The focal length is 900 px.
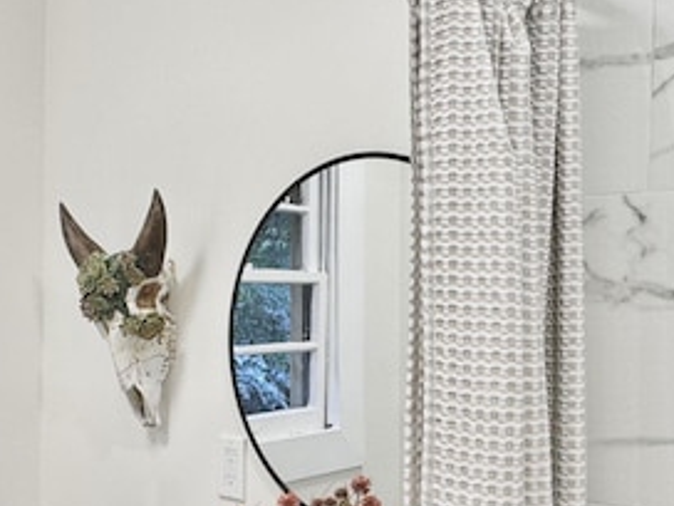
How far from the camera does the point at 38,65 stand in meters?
2.16

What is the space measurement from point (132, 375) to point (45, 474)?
18.9 inches

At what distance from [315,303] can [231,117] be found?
42 cm

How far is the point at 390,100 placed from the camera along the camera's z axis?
4.93 feet

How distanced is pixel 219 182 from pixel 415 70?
778 mm

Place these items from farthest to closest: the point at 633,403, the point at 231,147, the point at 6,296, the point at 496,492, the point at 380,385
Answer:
the point at 6,296, the point at 231,147, the point at 380,385, the point at 633,403, the point at 496,492

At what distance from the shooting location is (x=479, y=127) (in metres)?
0.98

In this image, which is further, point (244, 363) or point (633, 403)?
point (244, 363)

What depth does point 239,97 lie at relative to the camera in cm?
174

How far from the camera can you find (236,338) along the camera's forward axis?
5.51 ft

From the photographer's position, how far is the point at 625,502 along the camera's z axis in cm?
116

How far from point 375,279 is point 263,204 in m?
0.32

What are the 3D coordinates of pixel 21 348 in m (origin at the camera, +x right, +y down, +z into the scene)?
(-0.72, 0.22, 2.08)

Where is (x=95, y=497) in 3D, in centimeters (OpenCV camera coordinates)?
(-53, 54, 196)

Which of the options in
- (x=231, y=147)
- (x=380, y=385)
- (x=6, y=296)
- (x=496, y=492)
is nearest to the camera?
(x=496, y=492)

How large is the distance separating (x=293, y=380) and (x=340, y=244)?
26cm

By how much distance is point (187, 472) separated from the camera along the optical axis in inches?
69.8

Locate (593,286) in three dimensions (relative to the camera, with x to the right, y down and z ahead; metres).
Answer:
(0.35, 0.05, 1.22)

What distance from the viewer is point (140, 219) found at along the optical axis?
192cm

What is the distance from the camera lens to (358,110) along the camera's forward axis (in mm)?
1545

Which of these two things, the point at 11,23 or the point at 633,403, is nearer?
the point at 633,403

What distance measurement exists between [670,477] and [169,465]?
1.03 meters
